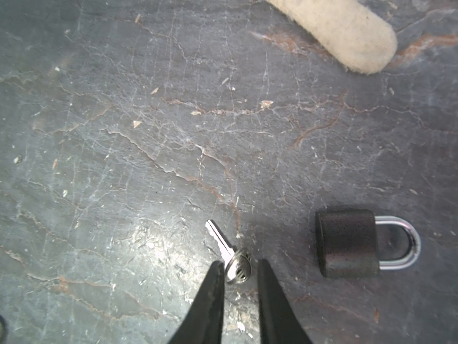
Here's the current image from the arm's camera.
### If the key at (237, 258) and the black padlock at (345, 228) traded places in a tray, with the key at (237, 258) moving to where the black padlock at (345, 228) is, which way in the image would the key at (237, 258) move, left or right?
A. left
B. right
B. right

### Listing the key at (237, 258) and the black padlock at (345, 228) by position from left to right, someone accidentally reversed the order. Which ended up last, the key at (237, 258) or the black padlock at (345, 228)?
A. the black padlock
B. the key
B. the key

